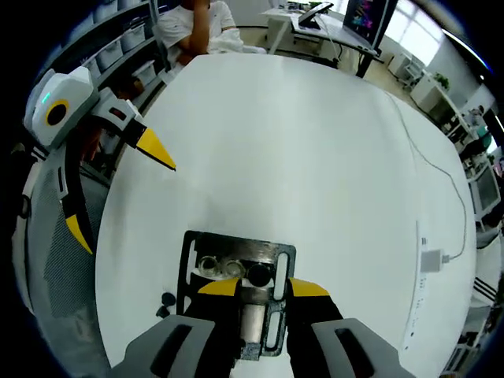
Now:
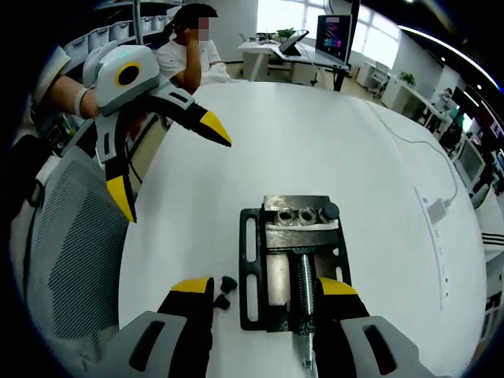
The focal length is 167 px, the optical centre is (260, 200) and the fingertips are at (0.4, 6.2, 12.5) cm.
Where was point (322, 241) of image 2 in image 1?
[246, 297]
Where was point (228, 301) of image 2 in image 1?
[168, 311]
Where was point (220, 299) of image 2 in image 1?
[161, 309]
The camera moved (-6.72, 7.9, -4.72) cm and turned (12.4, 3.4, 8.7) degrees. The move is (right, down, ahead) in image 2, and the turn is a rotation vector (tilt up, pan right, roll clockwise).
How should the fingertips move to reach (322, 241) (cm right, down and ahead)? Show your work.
Same point in image 1: (246, 297)
Lens distortion: too large to triangulate
Depth ≈ 16.0 cm
Right of the camera ≈ 6.3 cm
Down from the camera ≈ 4.2 cm
From the fingertips = (right, down, depth) − fingertips = (6.3, 4.2, 16.0) − (0.4, 6.2, 12.5) = (5.9, -2.0, 3.5) cm
Between the fingers? no
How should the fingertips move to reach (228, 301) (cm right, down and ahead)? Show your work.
Same point in image 1: (168, 311)
Lens distortion: too large to triangulate
Depth ≈ 16.3 cm
Right of the camera ≈ -3.7 cm
Down from the camera ≈ 11.5 cm
From the fingertips = (right, down, depth) − fingertips = (-3.7, 11.5, 16.3) − (0.4, 6.2, 12.5) = (-4.1, 5.3, 3.8) cm
Between the fingers? no
